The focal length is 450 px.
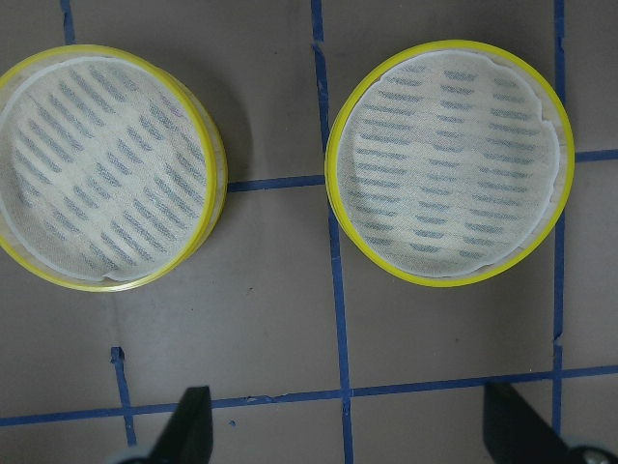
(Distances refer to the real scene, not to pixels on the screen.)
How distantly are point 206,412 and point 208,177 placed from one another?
0.288 metres

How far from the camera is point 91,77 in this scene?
0.418 meters

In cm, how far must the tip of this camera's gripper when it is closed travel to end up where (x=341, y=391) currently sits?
36.1

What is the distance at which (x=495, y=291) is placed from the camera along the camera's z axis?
1.589 ft

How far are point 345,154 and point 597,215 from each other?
278 millimetres

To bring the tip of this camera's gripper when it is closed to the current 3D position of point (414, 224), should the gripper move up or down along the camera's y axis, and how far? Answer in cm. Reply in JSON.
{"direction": "up", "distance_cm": 6.5}

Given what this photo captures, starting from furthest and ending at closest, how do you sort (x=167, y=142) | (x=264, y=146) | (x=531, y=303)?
(x=531, y=303) > (x=264, y=146) > (x=167, y=142)

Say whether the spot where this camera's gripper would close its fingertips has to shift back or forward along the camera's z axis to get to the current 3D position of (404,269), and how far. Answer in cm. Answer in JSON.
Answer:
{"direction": "forward", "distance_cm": 27.9}

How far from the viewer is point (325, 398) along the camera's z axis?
0.501 metres

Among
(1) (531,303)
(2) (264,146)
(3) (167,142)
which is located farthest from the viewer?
(1) (531,303)

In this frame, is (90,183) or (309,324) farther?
(309,324)

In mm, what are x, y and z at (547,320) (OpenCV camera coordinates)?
(258, 96, 490)

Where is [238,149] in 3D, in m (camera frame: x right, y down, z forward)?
(-0.073, -0.084, 0.457)

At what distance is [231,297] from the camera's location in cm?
48.2

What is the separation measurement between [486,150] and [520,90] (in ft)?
0.200

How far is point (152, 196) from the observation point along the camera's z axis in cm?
43.8

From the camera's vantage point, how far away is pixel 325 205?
0.468 metres

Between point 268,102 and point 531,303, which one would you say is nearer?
point 268,102

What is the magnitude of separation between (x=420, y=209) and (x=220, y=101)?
22.6 centimetres

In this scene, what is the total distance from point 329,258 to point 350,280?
3.3 centimetres

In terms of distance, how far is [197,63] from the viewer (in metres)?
0.443

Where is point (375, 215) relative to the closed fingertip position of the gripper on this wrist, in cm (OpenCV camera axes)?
(5.2, -7.4, 28.3)

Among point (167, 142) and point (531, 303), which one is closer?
point (167, 142)

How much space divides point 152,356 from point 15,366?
152mm

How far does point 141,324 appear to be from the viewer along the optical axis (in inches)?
19.12

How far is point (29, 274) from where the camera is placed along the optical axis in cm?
47.5

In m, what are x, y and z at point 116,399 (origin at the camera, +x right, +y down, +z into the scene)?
(-0.217, 0.187, 0.500)
